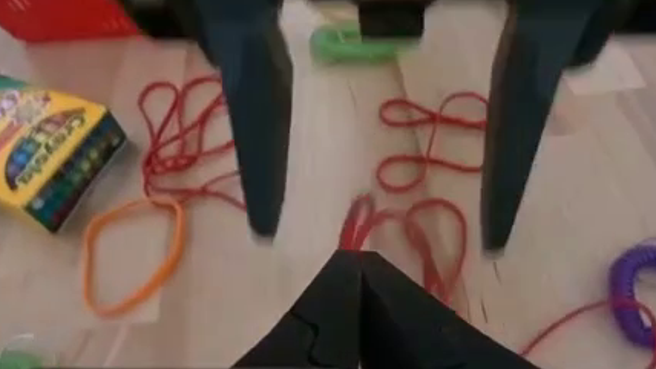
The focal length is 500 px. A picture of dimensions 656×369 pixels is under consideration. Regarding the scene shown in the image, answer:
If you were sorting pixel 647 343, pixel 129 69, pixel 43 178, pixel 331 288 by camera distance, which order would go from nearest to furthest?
pixel 331 288 < pixel 647 343 < pixel 43 178 < pixel 129 69

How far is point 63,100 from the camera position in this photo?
283mm

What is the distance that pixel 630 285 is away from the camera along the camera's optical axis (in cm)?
21.4

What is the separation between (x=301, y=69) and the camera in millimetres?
319

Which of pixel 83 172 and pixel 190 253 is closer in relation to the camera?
pixel 190 253

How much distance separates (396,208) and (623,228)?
10.7 centimetres

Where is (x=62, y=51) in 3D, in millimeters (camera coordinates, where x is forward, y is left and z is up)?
(354, 193, 97)

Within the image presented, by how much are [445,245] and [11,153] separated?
23.3 cm

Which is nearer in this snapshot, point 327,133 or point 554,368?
point 554,368

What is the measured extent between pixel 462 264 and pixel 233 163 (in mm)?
134

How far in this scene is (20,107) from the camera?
0.282 metres

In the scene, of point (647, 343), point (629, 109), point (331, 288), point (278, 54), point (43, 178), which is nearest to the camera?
point (331, 288)

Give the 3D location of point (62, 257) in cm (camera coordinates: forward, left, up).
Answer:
(25.5, 13.9, -3.9)

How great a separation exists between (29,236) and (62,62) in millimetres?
144

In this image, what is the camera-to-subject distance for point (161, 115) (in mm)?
307

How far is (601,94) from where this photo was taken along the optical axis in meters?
0.284

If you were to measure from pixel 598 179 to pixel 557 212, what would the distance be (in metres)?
0.030

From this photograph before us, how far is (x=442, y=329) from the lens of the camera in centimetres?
7.0

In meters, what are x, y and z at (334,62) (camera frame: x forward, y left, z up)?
(0.319, -0.004, 0.079)

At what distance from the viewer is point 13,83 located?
296 millimetres

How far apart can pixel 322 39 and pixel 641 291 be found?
223 millimetres

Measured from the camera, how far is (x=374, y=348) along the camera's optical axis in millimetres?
83

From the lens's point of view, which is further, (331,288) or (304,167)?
(304,167)
